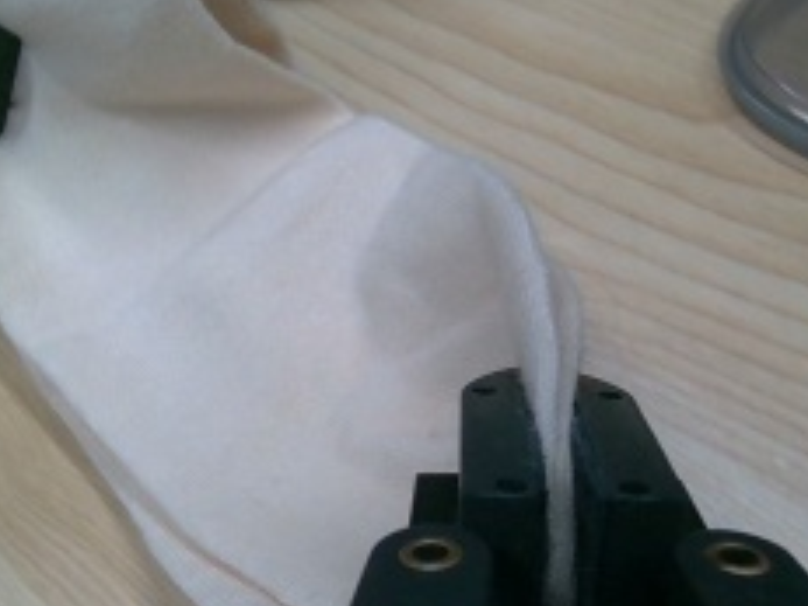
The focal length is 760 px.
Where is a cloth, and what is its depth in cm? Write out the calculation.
Location: (253, 271)
Opposite edges: (91, 459), (457, 155)
Size in the image = √((457 - 91)² + (459 - 155)²) = 476 px
Real size ≈ 8.3 cm
Distance from the camera = focal length · real size / size in the image = 760 · 8.3 / 476 = 13.3 cm
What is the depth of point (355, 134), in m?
0.152
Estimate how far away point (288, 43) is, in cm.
19.8
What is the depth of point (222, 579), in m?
0.107
